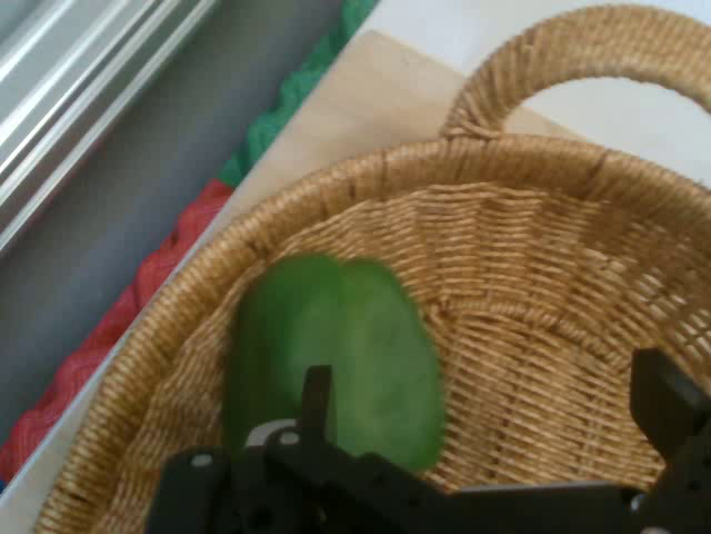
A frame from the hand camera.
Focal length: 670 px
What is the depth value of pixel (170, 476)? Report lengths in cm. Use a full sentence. The distance from the camera to pixel (170, 476) is 11.6 centimetres.
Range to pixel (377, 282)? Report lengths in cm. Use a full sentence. Pixel (377, 282) appears at a camera distance of 24.9 centimetres.
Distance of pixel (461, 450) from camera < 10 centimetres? no
